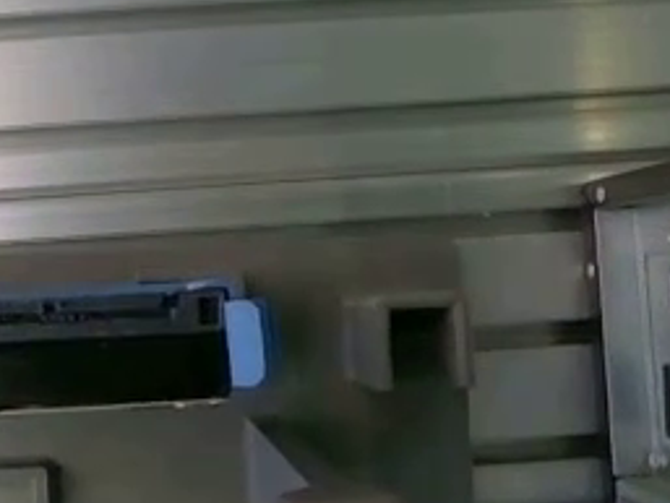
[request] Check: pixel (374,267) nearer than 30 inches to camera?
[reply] Yep.
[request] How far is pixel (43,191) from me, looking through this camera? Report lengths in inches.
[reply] 14 inches.
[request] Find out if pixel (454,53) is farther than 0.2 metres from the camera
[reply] Yep.
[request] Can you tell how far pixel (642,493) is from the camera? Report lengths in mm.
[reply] 350 millimetres.
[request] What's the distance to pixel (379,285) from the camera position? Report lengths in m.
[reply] 0.36 metres.
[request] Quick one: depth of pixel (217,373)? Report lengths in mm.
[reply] 200 millimetres.
